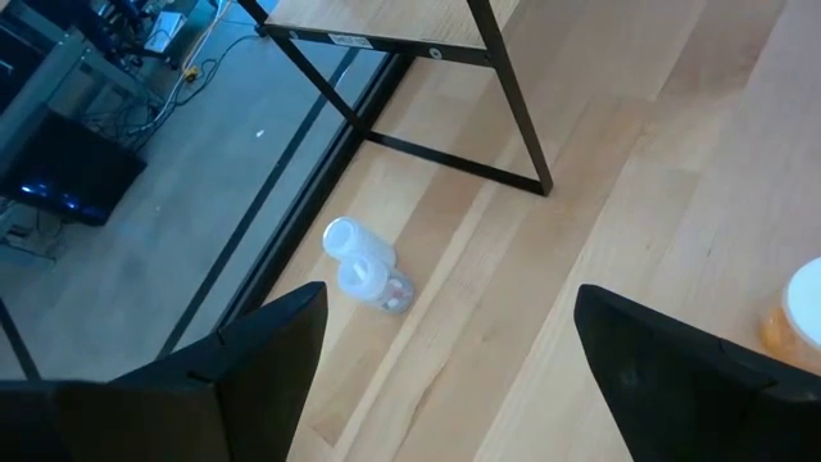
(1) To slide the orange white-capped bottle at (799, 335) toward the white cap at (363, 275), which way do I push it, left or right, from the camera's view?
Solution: left
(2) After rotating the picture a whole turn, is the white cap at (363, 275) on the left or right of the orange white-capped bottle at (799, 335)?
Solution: left
